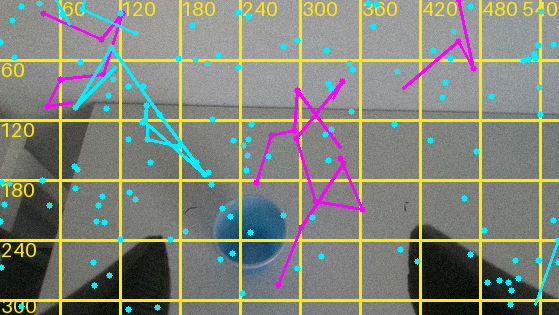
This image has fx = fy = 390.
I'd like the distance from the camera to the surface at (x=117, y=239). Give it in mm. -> 450 mm
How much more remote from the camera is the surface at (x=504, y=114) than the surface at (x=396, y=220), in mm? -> 88 mm
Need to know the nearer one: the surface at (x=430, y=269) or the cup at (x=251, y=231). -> the surface at (x=430, y=269)
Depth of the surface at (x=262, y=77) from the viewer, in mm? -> 491 mm
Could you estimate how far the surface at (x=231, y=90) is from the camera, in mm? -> 515 mm
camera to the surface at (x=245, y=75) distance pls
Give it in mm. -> 490 mm
